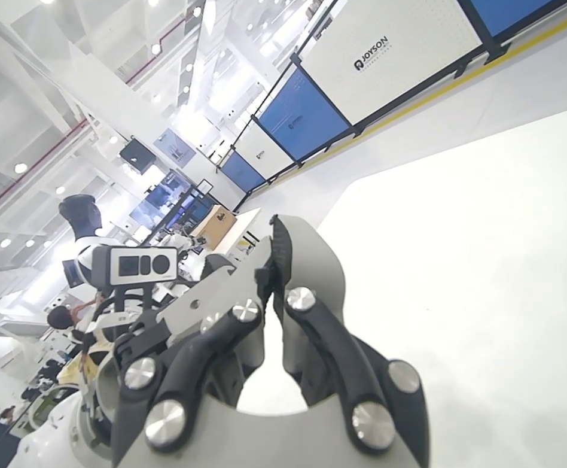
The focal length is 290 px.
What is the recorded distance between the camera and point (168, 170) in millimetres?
4803

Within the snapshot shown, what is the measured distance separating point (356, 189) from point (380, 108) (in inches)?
93.14

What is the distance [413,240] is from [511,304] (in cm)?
16.1

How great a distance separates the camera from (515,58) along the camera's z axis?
1.674m

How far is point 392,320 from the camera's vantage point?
0.333 m

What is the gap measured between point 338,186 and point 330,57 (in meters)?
1.176

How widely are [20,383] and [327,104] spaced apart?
694.2 cm

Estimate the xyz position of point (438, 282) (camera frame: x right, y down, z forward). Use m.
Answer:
(0.186, 0.057, 0.322)

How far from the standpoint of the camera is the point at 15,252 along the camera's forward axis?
5.490 meters

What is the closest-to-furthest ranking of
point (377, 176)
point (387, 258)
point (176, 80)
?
point (387, 258), point (377, 176), point (176, 80)

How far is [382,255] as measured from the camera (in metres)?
0.427

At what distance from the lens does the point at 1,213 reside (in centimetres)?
507.8

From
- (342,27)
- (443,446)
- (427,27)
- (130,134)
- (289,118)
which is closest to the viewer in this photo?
(443,446)

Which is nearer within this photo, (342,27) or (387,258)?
(387,258)

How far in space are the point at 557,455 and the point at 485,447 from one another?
41mm

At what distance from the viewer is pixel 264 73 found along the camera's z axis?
18.114ft

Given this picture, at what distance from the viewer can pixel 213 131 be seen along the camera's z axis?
5.885 metres

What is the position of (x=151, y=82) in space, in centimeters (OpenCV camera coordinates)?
(-272.9, -316.0, 563.6)

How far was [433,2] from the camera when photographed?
1833 millimetres

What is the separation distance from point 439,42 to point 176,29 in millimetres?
5616

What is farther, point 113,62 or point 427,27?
point 113,62

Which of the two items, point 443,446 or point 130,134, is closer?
point 443,446

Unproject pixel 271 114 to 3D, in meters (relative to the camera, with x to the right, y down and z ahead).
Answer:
(-0.129, -1.496, 3.420)
